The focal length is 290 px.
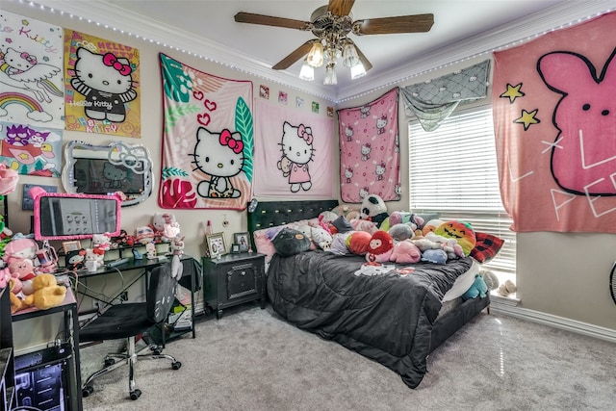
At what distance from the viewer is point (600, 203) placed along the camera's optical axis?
2.38m

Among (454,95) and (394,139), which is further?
(394,139)

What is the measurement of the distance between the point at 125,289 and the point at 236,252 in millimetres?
1060

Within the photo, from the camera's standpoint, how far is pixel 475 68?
3.03 m

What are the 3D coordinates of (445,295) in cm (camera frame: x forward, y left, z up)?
(222, -104, -69)

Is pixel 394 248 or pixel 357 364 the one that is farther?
pixel 394 248

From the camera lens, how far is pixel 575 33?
2.46m

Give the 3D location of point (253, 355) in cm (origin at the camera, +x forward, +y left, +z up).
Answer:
(219, 41, -113)

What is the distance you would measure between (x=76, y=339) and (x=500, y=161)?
3558 mm

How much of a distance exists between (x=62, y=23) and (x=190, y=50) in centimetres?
99

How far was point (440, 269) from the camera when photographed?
2.33m

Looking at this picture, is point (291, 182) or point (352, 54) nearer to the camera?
point (352, 54)

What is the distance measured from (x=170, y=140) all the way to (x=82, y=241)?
1.15m

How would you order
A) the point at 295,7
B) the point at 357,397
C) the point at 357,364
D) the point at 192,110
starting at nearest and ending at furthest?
1. the point at 357,397
2. the point at 357,364
3. the point at 295,7
4. the point at 192,110

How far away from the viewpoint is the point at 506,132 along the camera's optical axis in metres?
2.85

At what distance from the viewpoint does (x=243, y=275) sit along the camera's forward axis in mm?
2963

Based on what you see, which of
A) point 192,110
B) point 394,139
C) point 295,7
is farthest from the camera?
point 394,139

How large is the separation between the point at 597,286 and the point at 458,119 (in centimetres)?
197

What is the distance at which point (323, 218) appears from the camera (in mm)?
3842

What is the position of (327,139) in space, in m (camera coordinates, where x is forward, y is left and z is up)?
(4.34, -0.29, 0.99)

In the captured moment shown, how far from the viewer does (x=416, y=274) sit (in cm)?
216

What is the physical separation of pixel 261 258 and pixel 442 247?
5.85 feet

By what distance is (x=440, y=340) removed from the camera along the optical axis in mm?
2158
